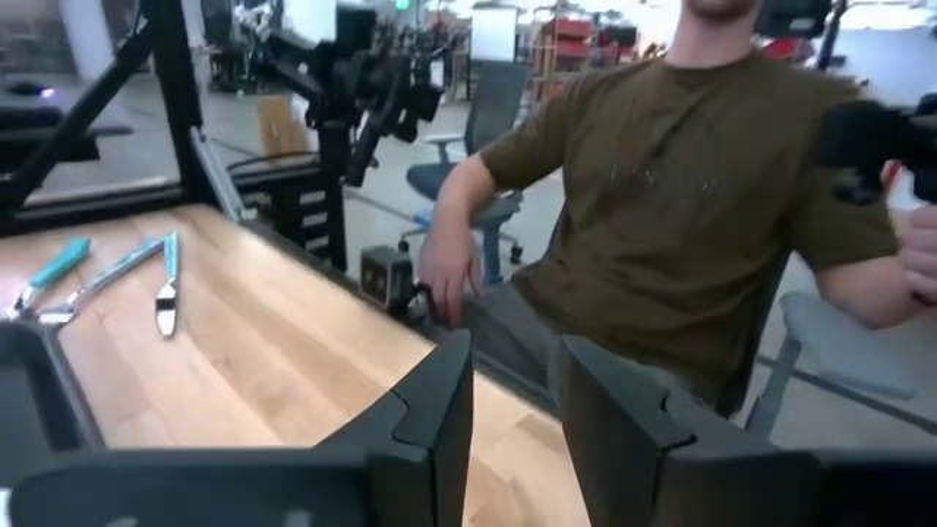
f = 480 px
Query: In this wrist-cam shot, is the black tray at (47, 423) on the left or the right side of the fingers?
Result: Left!
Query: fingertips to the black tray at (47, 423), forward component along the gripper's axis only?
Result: 0.168 metres along the approach axis.
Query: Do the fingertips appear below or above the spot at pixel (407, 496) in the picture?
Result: The fingertips appear above the spot at pixel (407, 496) in the picture.
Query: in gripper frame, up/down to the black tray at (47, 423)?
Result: Offset is 0.155 metres down.
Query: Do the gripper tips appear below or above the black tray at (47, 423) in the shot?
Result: In the shot, the gripper tips are above the black tray at (47, 423).
